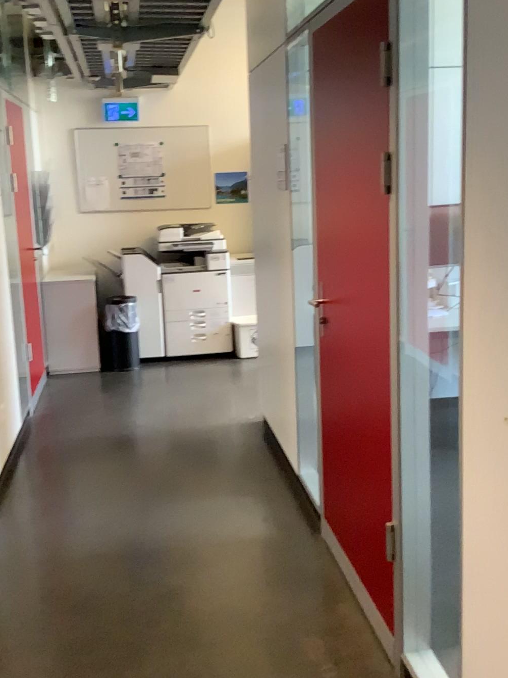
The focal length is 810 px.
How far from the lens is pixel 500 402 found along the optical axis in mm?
1711

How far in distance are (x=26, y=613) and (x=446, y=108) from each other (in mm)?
2294

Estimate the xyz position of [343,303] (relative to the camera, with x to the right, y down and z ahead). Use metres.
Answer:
(0.31, -0.12, 2.79)

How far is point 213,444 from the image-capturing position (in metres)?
4.78

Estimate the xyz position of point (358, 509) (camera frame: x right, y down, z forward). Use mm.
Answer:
(361, 589, 2831)

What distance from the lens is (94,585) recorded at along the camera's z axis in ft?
10.5

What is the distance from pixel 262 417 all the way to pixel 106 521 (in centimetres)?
144

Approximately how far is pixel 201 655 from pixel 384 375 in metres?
1.12

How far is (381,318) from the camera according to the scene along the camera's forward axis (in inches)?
98.2

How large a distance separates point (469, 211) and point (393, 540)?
1254 millimetres

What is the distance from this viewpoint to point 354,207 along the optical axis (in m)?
2.62

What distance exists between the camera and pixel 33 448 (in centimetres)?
478

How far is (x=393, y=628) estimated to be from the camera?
2708 mm

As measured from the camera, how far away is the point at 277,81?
13.1 ft

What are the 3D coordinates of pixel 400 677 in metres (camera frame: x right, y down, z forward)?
(0.45, 1.05, 2.56)

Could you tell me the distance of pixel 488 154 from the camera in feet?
5.49

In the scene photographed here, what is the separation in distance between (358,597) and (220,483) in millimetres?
1391
